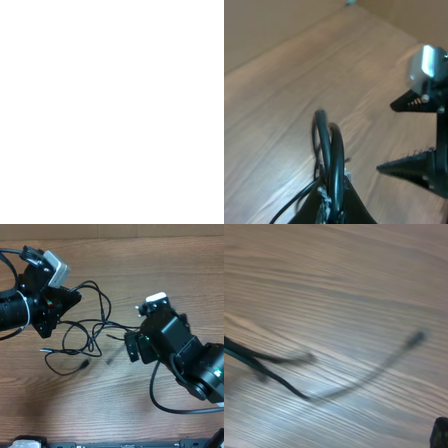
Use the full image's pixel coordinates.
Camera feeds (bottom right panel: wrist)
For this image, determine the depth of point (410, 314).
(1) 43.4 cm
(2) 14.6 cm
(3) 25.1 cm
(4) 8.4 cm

1

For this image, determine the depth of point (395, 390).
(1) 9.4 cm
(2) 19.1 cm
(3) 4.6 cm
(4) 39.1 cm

4

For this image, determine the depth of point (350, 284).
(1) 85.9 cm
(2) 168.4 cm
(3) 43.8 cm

3

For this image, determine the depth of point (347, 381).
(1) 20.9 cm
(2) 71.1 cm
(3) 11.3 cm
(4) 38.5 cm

4

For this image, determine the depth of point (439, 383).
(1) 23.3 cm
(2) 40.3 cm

2

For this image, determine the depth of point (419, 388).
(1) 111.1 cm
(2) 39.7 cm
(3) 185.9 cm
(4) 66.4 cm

2

